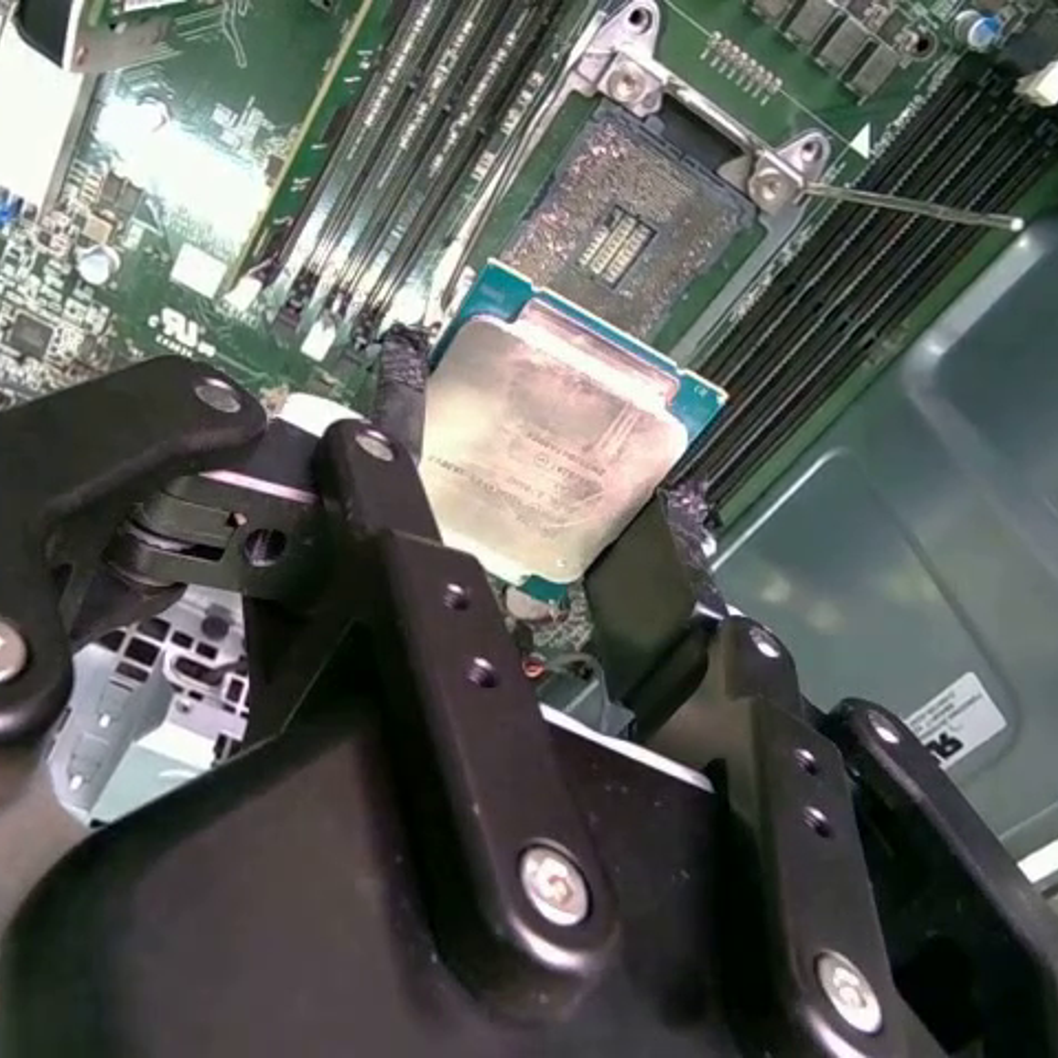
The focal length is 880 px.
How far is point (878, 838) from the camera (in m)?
0.10
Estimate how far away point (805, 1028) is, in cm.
6.3
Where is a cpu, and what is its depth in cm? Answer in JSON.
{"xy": [574, 422], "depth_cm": 13.9}
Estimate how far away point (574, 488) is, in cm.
14.6
